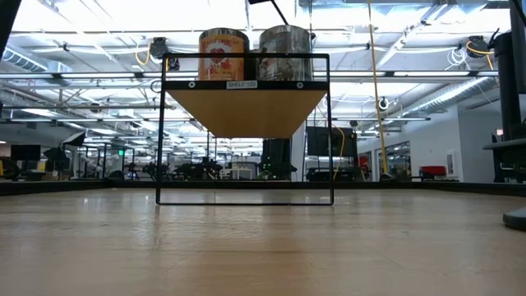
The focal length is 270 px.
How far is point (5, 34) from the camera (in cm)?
41.4
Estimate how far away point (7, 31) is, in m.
0.417
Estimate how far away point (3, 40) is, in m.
0.414
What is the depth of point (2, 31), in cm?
40.9
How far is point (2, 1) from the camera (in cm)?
39.7
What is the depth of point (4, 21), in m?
0.408
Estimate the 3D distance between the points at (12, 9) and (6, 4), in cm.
1.3
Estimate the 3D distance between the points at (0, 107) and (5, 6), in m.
0.151
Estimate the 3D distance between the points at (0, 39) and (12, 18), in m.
0.041
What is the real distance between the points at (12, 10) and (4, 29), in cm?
3.4
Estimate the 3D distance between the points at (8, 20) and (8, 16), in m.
0.006
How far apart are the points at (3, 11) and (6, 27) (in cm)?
2.4
